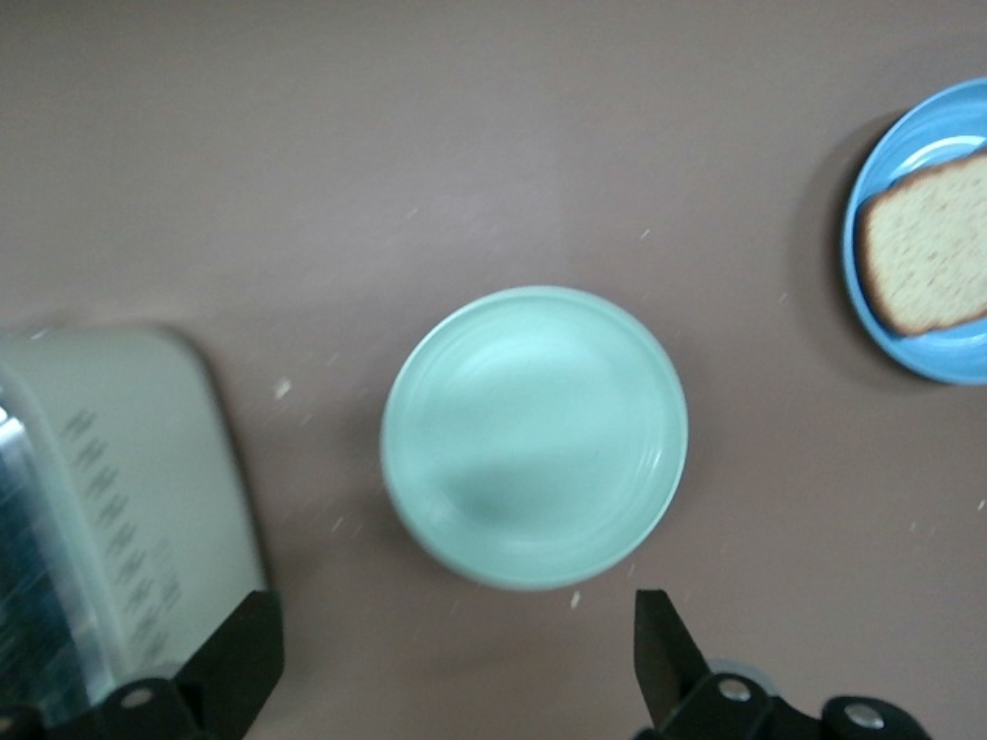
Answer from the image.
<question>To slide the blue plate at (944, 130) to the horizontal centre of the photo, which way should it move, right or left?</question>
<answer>left</answer>
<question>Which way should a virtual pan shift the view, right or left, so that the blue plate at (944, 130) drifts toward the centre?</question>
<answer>right</answer>
